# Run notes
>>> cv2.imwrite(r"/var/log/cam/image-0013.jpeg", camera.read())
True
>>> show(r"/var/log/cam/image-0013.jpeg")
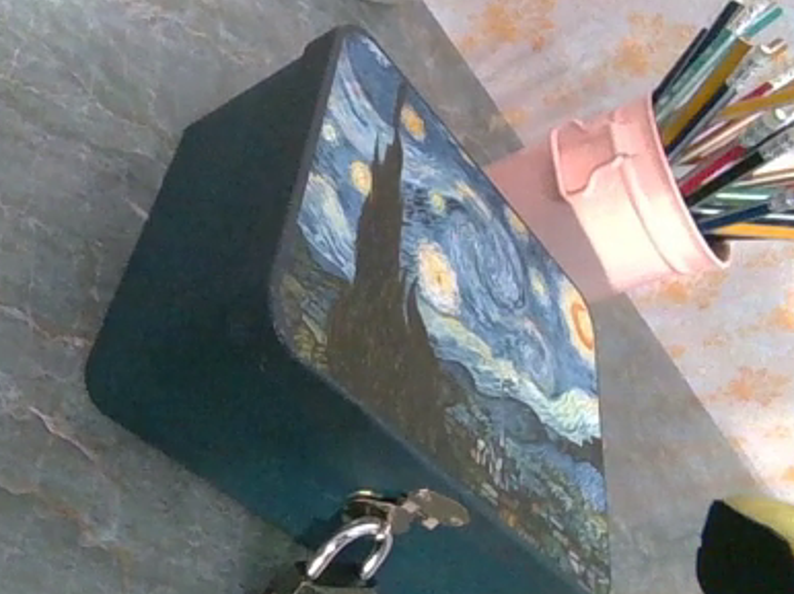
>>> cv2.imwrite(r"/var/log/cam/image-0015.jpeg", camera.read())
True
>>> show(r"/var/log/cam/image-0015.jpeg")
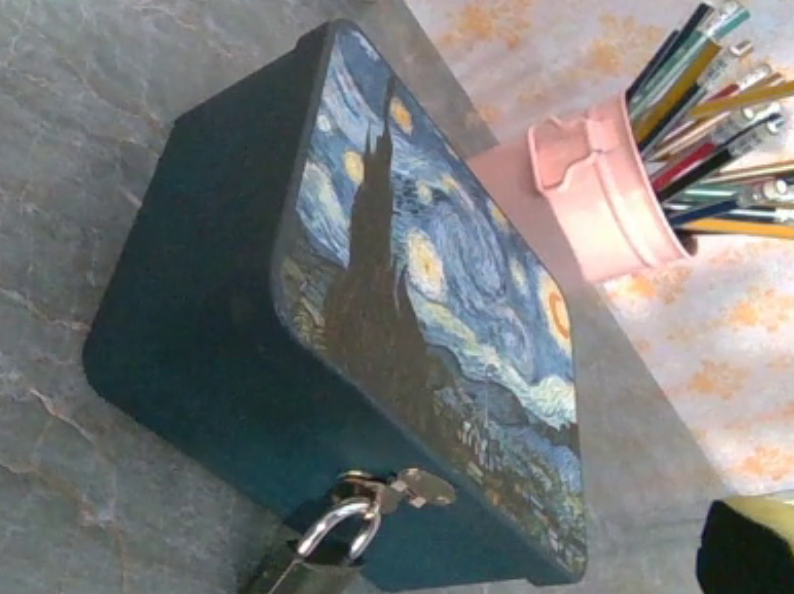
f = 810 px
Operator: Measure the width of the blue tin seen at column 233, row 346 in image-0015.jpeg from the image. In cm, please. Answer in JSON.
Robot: {"value_cm": 19.0}
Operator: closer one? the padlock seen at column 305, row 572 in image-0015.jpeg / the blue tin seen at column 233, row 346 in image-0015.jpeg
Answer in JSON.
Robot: {"value": "blue tin"}
